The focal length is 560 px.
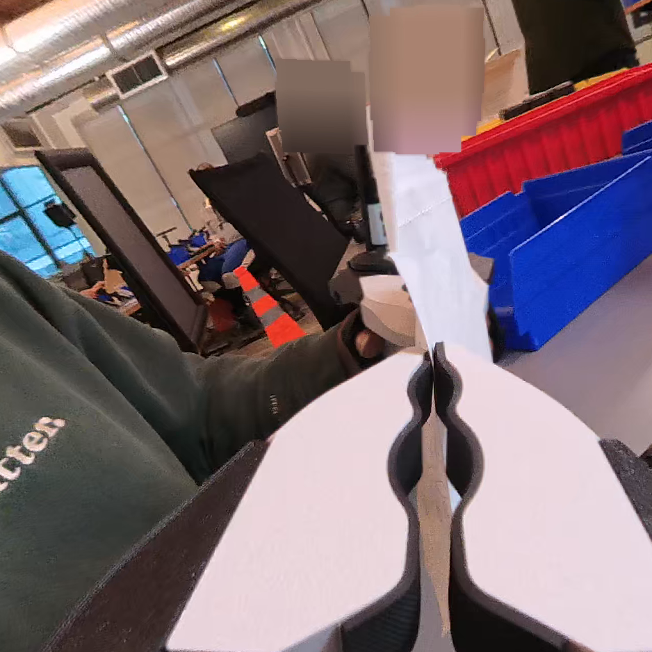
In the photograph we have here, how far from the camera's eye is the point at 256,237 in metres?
1.233

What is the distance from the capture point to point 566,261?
51.0cm

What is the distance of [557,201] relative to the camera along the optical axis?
72.0 cm

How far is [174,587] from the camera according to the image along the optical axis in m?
0.073

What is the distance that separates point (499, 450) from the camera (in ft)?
0.289

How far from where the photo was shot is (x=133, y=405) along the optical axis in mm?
466

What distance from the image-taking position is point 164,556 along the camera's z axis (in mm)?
78

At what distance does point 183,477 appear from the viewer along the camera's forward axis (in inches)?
16.40

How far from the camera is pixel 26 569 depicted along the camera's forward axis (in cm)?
29.5
